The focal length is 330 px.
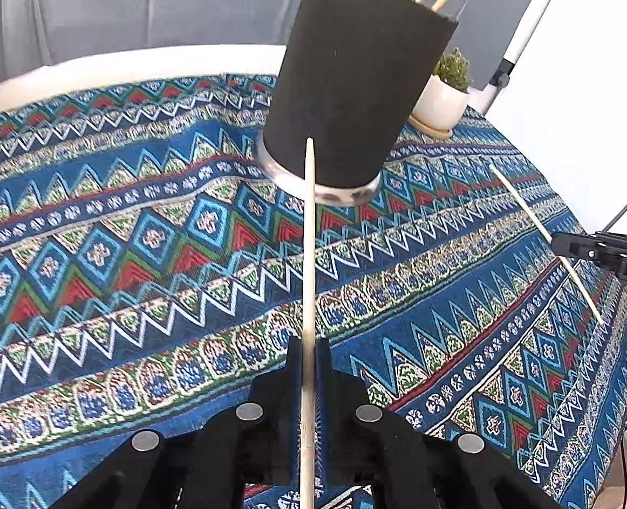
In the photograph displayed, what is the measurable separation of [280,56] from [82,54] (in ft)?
0.996

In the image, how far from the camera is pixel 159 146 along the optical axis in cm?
24.7

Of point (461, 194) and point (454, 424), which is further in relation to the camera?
point (461, 194)

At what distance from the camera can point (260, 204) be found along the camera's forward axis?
0.776 feet

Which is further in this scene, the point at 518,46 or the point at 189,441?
the point at 518,46

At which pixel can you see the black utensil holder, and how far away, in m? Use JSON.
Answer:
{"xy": [350, 82], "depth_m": 0.189}

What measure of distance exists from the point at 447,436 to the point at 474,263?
15.9 centimetres

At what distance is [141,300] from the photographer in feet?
0.548

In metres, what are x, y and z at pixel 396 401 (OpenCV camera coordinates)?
(0.049, 0.086, 0.177)

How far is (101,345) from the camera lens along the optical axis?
0.145 metres

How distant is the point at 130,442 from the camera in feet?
0.202

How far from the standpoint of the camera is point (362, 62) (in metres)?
0.178

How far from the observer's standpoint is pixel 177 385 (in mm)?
147

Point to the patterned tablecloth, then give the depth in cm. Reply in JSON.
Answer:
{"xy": [64, 260], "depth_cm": 16.3}

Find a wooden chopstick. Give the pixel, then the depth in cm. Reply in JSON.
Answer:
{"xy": [308, 324], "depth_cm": 13.0}

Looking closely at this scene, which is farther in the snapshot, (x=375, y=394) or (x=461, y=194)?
(x=461, y=194)

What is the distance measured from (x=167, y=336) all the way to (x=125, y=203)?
104mm

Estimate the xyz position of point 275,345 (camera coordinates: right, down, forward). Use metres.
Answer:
(-0.020, 0.050, 0.176)

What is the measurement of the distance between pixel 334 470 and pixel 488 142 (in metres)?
0.579

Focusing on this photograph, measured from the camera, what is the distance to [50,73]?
0.289m
